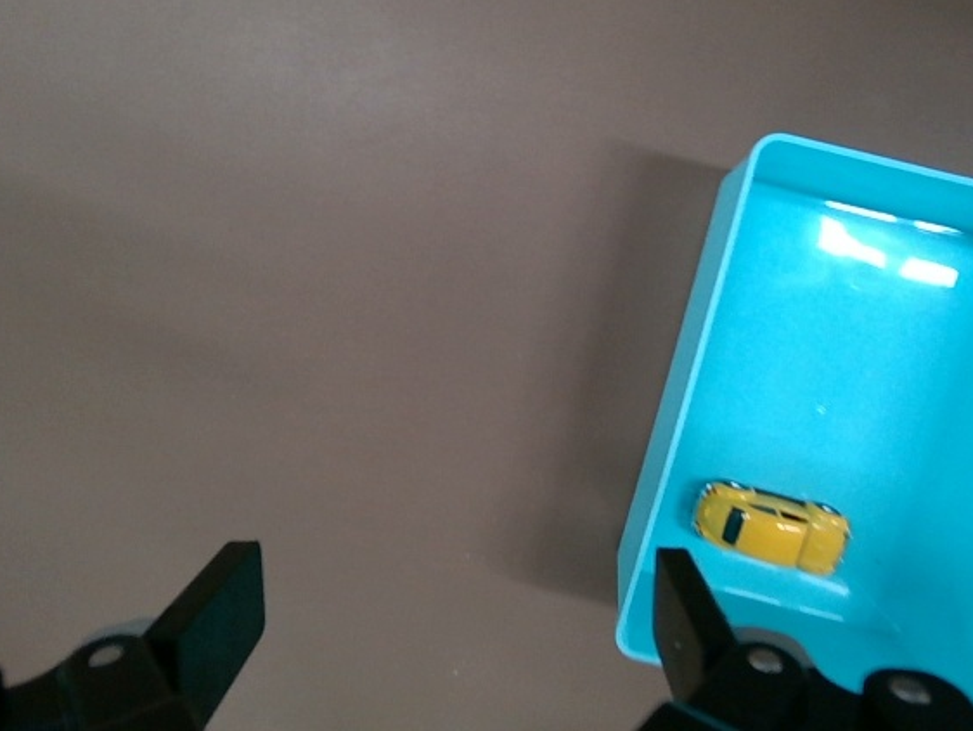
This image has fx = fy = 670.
Judging from the image, the yellow beetle car is about 10.6 centimeters long.
For the yellow beetle car, the width is 4.5 centimeters.
From the turquoise bin seen at <863, 368> to the yellow beetle car seen at <778, 530> it is 12.9 centimeters.
The range from the camera to the turquoise bin is 47.1 centimeters.
